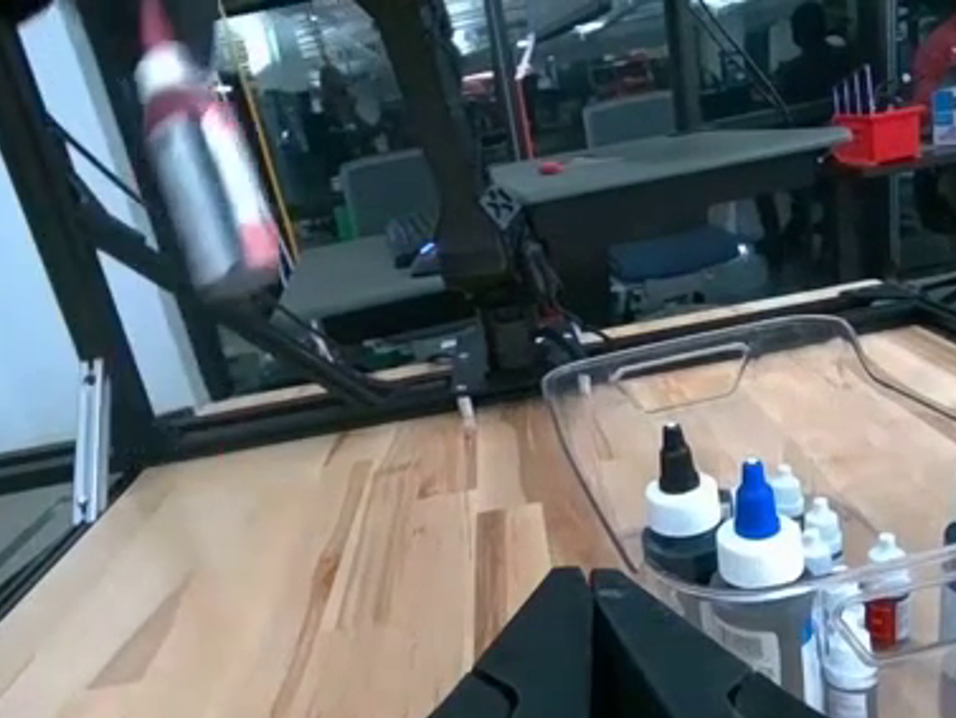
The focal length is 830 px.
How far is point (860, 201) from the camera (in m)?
2.765
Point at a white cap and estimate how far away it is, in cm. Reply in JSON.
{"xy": [685, 516], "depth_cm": 30.8}
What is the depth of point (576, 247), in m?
1.126
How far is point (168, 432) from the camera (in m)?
0.783
